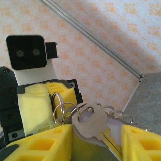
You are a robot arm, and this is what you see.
<question>what move, relative to the hand itself, reaches the key located at x=89, y=120
Report lengths in m.</question>
<answer>Estimate: 0.006 m left, 0.005 m up and 0.005 m forward.</answer>
